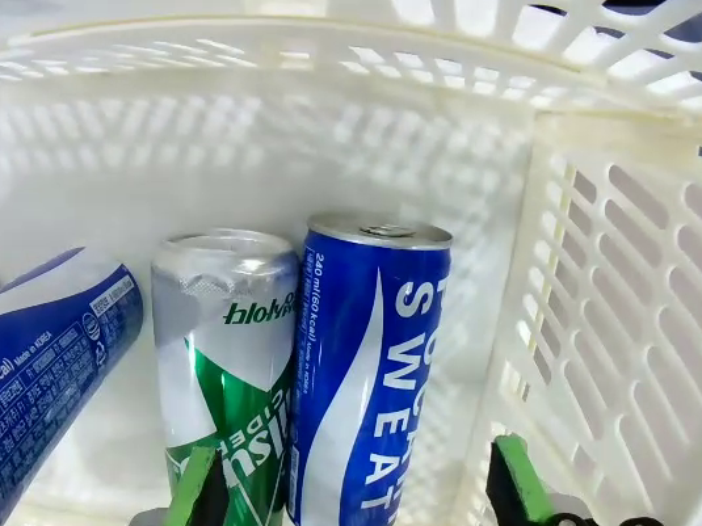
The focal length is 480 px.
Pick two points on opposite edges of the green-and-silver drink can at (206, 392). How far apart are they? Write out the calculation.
Real size ≈ 4.7 cm
Endpoints: (160, 392), (289, 392)
Size in pixels = 289 - 160 = 129 px
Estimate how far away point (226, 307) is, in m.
0.145
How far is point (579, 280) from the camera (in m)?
0.158
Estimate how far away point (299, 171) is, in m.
0.177
